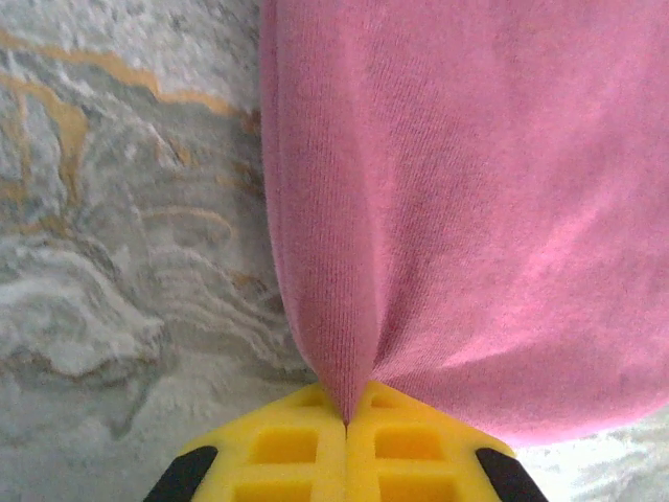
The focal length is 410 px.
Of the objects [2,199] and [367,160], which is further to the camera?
[367,160]

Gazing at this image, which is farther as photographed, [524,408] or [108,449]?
[524,408]

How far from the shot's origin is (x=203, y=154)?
7.7cm

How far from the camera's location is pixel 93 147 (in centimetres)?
6.9

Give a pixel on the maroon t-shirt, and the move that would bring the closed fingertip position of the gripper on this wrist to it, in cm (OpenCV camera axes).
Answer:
[471, 209], offset (3.2, -4.6, 1.1)

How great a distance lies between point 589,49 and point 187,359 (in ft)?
0.432

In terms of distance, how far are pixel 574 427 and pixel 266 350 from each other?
0.356ft

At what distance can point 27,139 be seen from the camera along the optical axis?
0.065 m

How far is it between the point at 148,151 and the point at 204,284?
0.027m

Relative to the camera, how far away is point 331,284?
8.2 centimetres

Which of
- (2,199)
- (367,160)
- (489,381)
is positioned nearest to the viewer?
(2,199)

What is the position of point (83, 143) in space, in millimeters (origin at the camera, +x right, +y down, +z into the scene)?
(-43, -18, 69)

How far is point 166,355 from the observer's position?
3.11 inches

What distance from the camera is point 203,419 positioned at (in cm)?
8.4

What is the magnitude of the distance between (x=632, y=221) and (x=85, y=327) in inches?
6.32

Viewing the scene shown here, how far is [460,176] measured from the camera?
102mm

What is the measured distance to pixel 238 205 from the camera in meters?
0.082

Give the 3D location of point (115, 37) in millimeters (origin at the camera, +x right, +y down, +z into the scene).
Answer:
(-38, -36, 69)
